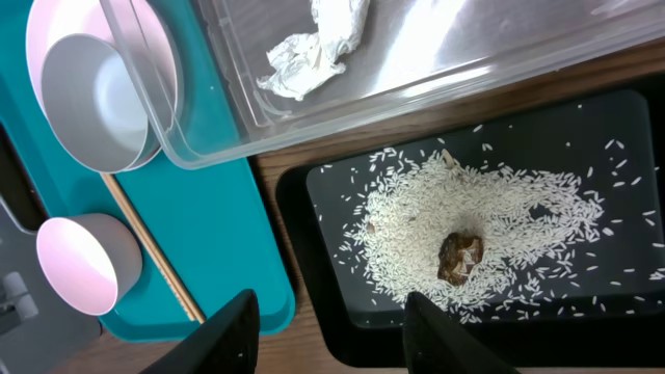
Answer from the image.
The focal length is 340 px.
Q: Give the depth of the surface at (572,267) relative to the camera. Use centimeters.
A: 25.3 cm.
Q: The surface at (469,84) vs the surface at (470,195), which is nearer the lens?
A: The surface at (469,84).
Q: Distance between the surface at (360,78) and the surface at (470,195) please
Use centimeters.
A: 12.5 cm.
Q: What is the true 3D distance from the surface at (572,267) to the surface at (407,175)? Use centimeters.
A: 14.1 cm.
